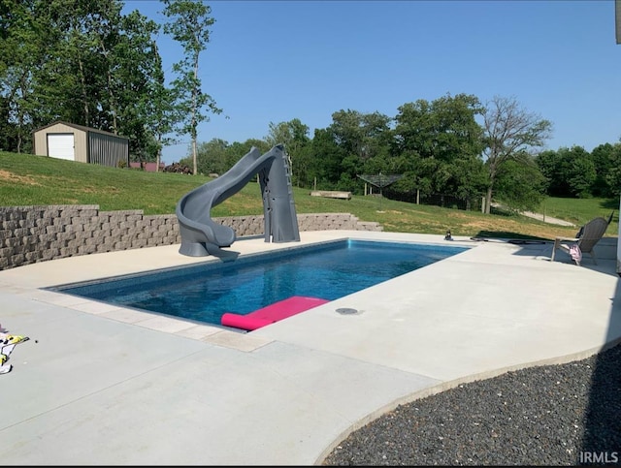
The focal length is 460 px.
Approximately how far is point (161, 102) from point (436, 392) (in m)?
34.1

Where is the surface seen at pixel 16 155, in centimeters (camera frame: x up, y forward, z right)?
(317, 1842, -1188)

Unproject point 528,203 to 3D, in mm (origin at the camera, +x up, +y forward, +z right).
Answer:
(2480, 37656, 17963)

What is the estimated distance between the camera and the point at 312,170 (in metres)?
48.2

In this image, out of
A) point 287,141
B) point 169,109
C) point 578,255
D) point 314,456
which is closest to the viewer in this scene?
point 314,456

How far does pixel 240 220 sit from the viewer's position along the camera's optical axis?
15.6 meters

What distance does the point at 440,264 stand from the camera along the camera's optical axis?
32.6ft

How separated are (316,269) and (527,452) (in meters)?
8.52

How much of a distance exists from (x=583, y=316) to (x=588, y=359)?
65.5 inches

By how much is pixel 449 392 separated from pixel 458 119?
39359mm

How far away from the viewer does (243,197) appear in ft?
72.2

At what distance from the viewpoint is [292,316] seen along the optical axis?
5613 millimetres

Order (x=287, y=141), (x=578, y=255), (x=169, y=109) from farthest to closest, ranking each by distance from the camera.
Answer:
(x=287, y=141) → (x=169, y=109) → (x=578, y=255)

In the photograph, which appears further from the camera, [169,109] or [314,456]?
[169,109]

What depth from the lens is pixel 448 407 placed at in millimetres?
3215

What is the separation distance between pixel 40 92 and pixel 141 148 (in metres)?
8.65

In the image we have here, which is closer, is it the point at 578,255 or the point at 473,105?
the point at 578,255

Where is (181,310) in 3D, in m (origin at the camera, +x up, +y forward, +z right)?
(-1.22, 7.30, -2.05)

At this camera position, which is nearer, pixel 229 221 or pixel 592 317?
pixel 592 317

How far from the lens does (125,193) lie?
1675 cm

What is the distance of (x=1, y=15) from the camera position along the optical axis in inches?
1299

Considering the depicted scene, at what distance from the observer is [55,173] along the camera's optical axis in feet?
54.2

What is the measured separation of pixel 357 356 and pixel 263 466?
1.88m
